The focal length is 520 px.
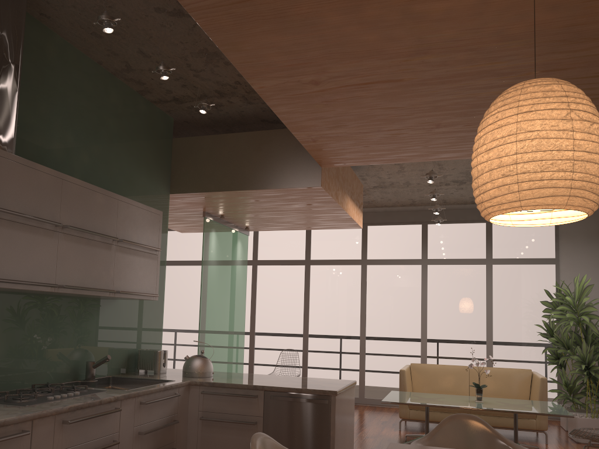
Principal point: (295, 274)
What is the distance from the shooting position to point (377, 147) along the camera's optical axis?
410 centimetres

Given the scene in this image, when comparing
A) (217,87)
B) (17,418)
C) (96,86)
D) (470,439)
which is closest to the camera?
(17,418)

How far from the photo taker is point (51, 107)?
3.65m

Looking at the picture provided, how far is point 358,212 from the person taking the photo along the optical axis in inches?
254

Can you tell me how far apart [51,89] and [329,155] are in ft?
7.08

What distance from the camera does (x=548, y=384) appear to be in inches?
313

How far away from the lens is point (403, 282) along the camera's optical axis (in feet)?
28.7

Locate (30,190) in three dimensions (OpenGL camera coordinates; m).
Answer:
(-1.53, 0.49, -2.99)

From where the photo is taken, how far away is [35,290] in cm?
303

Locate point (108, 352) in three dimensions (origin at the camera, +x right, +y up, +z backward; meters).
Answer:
(-1.54, -0.64, -4.25)

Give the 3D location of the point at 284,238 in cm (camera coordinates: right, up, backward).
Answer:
(-20, 66, -945)

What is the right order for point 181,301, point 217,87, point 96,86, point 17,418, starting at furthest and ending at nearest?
point 181,301 → point 217,87 → point 96,86 → point 17,418

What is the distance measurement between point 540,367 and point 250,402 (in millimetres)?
5811

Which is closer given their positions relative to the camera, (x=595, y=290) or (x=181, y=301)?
(x=595, y=290)

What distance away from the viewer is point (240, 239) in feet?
22.7

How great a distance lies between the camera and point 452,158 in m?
4.32

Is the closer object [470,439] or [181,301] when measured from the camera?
[470,439]

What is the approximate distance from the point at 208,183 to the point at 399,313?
15.6 ft

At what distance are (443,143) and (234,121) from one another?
7.33 feet

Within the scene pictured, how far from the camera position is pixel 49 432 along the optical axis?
8.87 feet

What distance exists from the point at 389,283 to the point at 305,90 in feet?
19.7

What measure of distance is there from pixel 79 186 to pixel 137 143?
1396 mm

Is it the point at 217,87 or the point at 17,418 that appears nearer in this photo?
the point at 17,418
